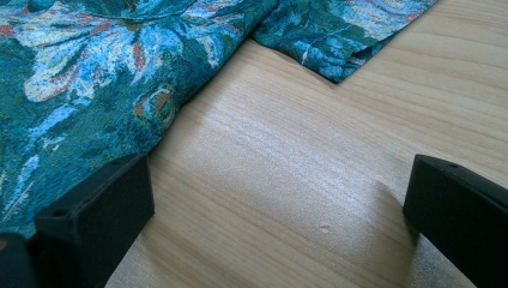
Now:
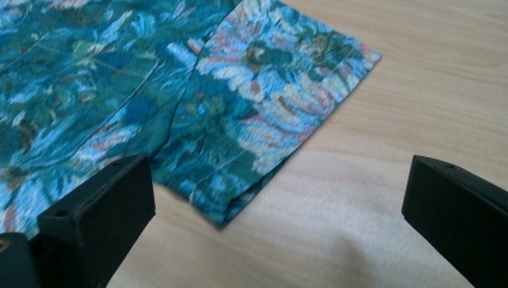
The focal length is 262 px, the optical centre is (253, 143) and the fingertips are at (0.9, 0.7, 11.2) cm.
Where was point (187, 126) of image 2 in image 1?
out of view
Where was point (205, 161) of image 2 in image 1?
[312, 31]
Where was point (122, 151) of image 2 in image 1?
[233, 11]
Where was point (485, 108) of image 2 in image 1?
out of view
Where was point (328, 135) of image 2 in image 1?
[433, 21]
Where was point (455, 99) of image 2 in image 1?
out of view
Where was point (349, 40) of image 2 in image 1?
out of view
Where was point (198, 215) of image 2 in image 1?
[310, 73]
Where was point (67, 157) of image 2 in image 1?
[178, 13]
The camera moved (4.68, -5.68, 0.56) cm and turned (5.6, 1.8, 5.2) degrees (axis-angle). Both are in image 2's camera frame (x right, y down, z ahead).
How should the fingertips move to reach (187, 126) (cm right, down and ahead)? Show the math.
In image 1: out of view, so can't triangulate
Depth ≈ 14.4 cm
Right of the camera = (x - centre x) × depth / focal length = (187 - 253) × 14.4 / 262 = -3.6 cm
Down from the camera = (y - centre y) × depth / focal length = (126 - 143) × 14.4 / 262 = -0.9 cm
From the fingertips = (right, down, depth) - fingertips = (-3.6, -0.9, 14.4) - (0.9, 0.7, 11.2) = (-4.5, -1.6, 3.2) cm
Between the fingers? no
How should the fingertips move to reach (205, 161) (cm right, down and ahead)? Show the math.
In image 1: (312, 31)
Lens distortion: small
Corrected for the turn = (312, 31) rotated by (-5.6, -1.8, -5.2) degrees = (293, 56)
Disparity in y = 56 - 161 = -105 px
Pixels from centre = 56 - 143 = -87 px
Depth = (focal length × move down - pixels from centre × move ahead) / disparity = (262 × (-5.68) - (-87) × 0.56) / (-105) = (-1488.16 - (-48.72)) / (-105) = -1439.44 / (-105) = 13.7 cm
Right of the camera = (x - centre x) × depth / focal length = (205 - 253) × 13.7 / 262 = -2.5 cm
Down from the camera = (y - centre y) × depth / focal length = (161 - 143) × 13.7 / 262 = 0.9 cm
From the fingertips = (right, down, depth) - fingertips = (-2.5, 0.9, 13.7) - (0.9, 0.7, 11.2) = (-3.4, 0.2, 2.5) cm
Between the fingers? no
